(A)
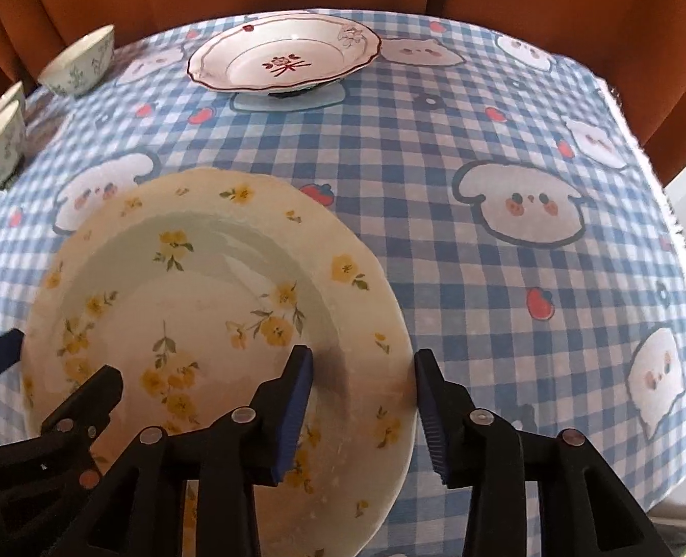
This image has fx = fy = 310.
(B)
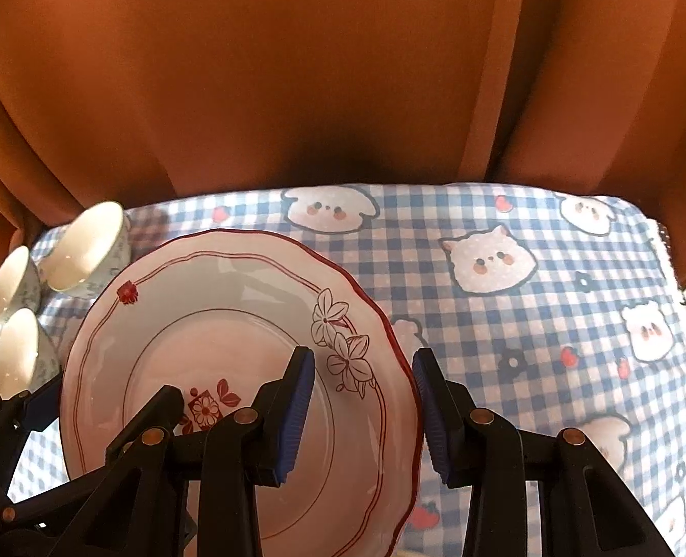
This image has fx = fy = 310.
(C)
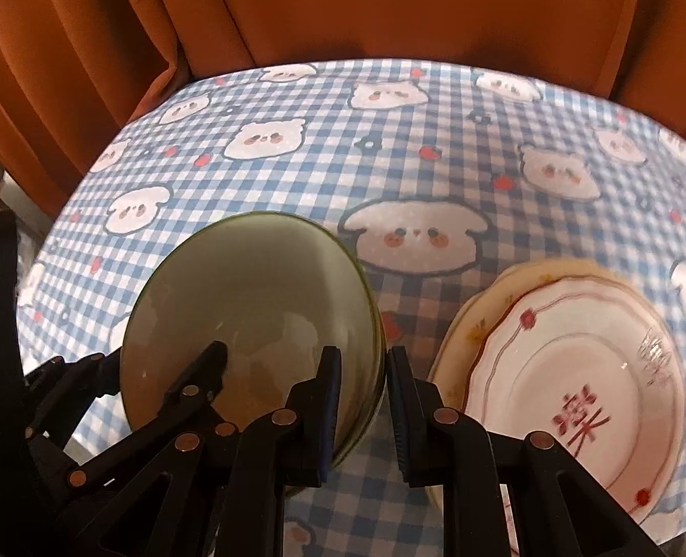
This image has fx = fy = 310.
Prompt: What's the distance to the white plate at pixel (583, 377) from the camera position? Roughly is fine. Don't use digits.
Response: Fifteen centimetres.

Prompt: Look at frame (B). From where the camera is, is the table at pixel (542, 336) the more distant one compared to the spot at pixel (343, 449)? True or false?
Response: True.

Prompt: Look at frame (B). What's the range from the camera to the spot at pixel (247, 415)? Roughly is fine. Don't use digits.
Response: Eight centimetres.

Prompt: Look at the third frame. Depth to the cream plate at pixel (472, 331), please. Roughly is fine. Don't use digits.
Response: Sixteen centimetres.

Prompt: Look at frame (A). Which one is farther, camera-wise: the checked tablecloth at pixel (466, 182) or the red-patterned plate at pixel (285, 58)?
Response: The red-patterned plate.

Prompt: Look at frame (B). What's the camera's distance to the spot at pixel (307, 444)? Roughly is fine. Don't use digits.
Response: Thirteen centimetres.

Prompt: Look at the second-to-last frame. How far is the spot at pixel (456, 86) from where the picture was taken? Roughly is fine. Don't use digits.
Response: Twenty-four centimetres.

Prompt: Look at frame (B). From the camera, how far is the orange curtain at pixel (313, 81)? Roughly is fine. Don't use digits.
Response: Twenty-five centimetres.

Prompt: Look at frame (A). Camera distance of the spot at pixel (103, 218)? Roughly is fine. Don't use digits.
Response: Thirteen centimetres.

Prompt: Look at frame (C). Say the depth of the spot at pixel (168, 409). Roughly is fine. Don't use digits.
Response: Ten centimetres.

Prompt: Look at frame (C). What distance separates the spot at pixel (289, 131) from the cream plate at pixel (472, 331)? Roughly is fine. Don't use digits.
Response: Thirty centimetres.

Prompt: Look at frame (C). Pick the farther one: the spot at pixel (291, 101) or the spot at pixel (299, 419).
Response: The spot at pixel (291, 101).

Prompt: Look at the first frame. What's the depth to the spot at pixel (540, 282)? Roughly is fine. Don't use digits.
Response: Seventeen centimetres.

